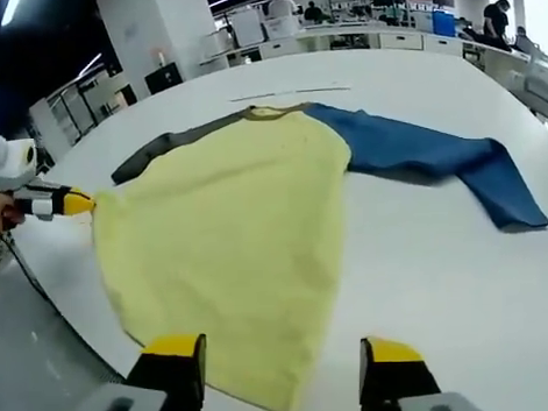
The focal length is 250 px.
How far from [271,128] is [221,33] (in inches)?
101.55

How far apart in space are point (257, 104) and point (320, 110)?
17.7cm

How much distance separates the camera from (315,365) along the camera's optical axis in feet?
0.415

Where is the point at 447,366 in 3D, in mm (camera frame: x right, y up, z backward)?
(107, -96, -98)

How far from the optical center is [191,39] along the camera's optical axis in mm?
2357

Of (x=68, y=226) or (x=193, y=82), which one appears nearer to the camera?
(x=68, y=226)

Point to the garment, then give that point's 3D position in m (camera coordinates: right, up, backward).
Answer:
(232, 227), at (-0.040, -0.021, -0.234)

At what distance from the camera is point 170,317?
0.579 feet

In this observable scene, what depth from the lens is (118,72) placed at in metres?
2.535

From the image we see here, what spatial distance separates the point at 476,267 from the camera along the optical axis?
137 mm

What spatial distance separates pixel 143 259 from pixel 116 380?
133mm

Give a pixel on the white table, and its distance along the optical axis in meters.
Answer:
[476, 274], 0.134 meters

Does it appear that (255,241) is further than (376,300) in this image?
Yes

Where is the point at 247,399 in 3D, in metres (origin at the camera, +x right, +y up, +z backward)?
(-0.018, -0.121, -0.118)

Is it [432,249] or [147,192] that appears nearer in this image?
[432,249]

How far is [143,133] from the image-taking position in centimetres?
63.3

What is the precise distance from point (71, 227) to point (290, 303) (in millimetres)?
455

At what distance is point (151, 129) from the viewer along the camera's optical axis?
0.629 m

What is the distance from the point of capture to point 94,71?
4.082 metres
